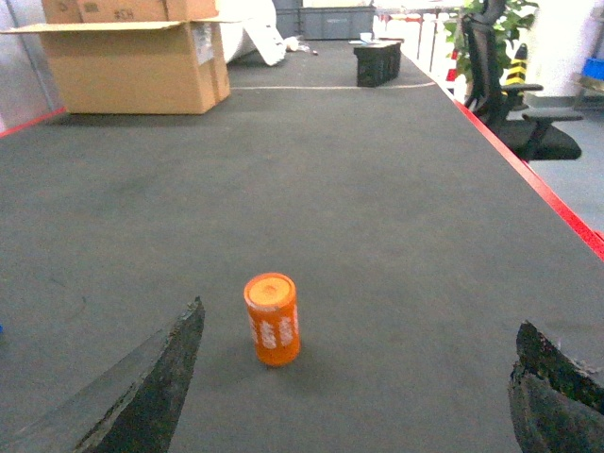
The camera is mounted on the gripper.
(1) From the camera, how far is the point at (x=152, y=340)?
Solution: 8 cm
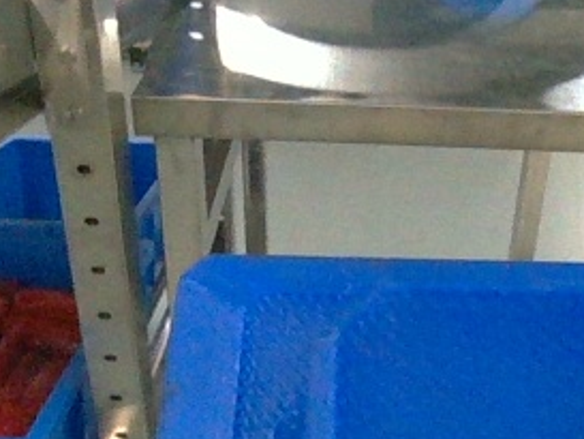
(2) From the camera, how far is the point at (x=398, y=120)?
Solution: 77 cm
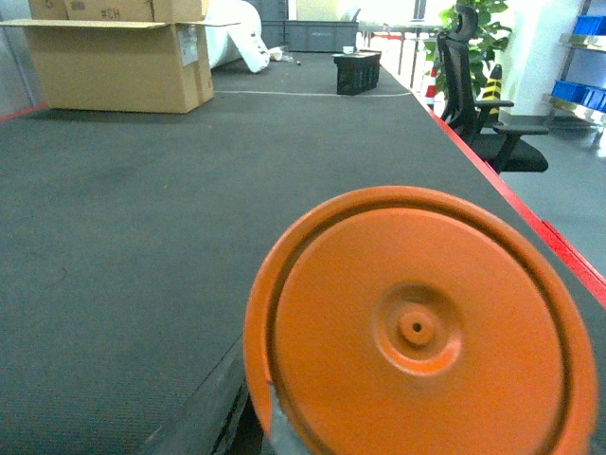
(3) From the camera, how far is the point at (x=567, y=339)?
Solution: 6 cm
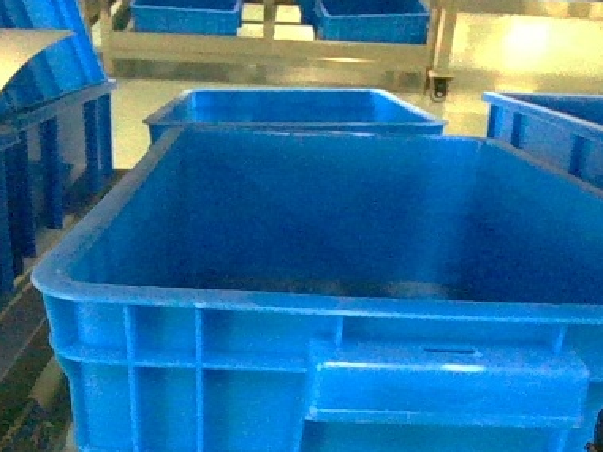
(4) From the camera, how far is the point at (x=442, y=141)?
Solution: 63 cm
